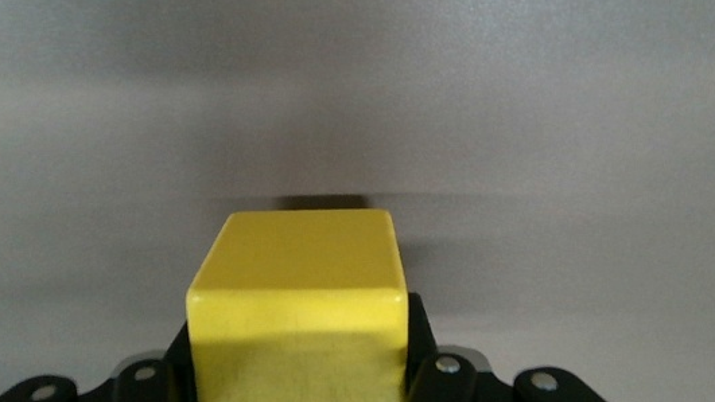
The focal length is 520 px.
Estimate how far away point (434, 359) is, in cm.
11.7
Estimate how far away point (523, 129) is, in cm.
16.7
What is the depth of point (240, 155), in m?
0.170
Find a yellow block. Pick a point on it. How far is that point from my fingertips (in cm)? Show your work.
Where the fingertips would meet: at (309, 319), depth ≈ 16.4 cm
Yellow block: at (296, 299), depth ≈ 11.8 cm
Forward = object depth − fingertip depth = 11.8 − 16.4 = -4.6 cm
Right of the fingertips ≈ 0.0 cm
Down from the fingertips ≈ -2.1 cm
Total distance = √(forward² + right² + down²) = √((-4.6)² + 0.0² + (-2.1)²) = 5.1 cm
